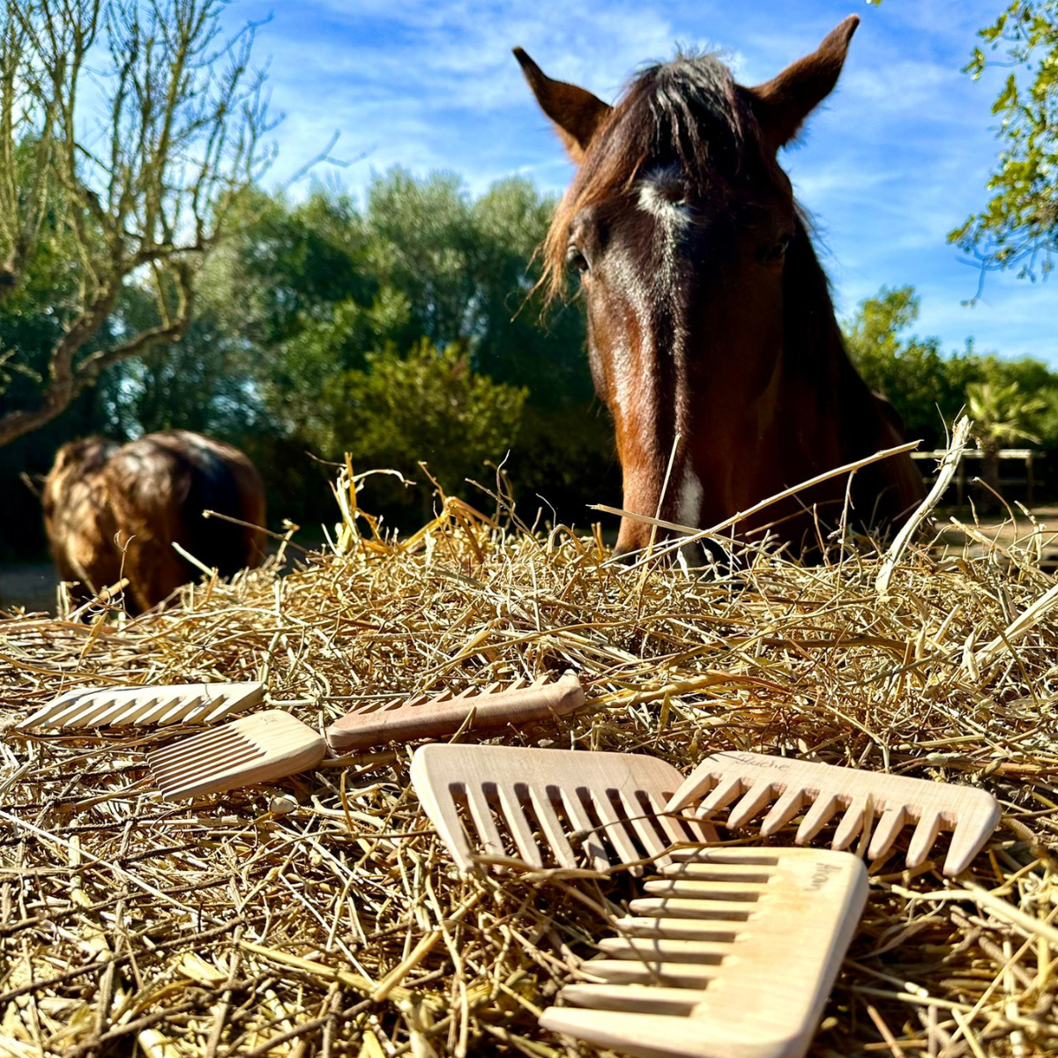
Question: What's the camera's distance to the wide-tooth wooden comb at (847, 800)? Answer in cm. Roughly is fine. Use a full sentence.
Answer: The camera is separated from the wide-tooth wooden comb at (847, 800) by 38 centimetres.

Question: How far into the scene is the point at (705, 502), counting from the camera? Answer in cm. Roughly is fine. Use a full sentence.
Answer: As far as I can tell, the point at (705, 502) is 55 centimetres from the camera.

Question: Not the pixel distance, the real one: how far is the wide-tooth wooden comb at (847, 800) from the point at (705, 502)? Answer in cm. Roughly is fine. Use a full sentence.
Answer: Measured point to point, the wide-tooth wooden comb at (847, 800) and the point at (705, 502) are 20 centimetres apart.

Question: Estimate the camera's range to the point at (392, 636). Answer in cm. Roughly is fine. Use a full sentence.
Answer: In camera coordinates, the point at (392, 636) has a depth of 48 centimetres.

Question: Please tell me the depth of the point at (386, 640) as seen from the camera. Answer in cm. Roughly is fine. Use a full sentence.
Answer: The estimated depth of the point at (386, 640) from the camera is 49 centimetres.

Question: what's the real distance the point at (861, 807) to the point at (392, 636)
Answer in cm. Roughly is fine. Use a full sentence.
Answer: Going straight from the point at (861, 807) to the point at (392, 636) covers 20 centimetres.

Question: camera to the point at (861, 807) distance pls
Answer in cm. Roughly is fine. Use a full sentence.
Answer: The depth of the point at (861, 807) is 37 centimetres.

